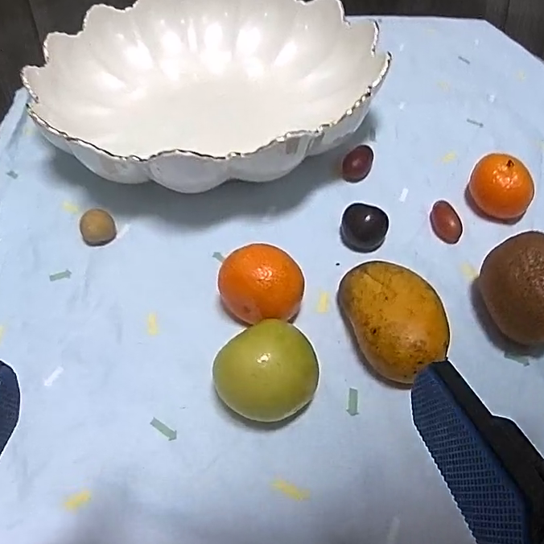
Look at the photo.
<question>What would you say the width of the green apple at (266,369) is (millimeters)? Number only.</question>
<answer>46</answer>
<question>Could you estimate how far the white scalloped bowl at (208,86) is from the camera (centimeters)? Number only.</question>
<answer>43.9</answer>
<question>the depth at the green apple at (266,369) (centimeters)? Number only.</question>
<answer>20.3</answer>
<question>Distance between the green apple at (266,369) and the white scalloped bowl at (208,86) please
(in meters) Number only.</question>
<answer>0.303</answer>
